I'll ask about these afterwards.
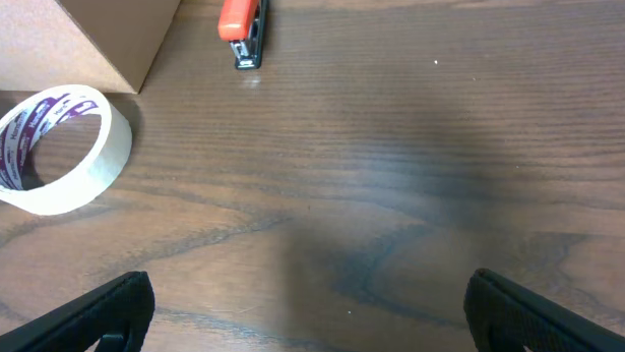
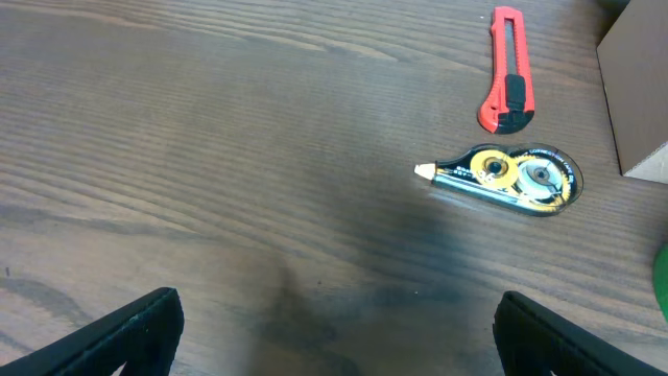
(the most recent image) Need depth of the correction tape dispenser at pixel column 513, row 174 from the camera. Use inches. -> Around 8.8in.
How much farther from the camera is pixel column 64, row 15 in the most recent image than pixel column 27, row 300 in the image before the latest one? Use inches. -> 7.8in.
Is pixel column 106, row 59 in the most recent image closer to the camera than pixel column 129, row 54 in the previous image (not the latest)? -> No.
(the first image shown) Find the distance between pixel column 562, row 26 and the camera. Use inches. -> Around 9.4in.
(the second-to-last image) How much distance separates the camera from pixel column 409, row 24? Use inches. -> Around 10.1in.
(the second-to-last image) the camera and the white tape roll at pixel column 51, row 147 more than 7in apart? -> Yes.
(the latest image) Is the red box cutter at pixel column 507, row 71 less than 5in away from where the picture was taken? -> No.
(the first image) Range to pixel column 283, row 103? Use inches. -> Around 9.2in.
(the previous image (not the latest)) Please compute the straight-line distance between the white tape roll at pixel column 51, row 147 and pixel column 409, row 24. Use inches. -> Around 11.3in.
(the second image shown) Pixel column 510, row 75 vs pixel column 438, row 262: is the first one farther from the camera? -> Yes.
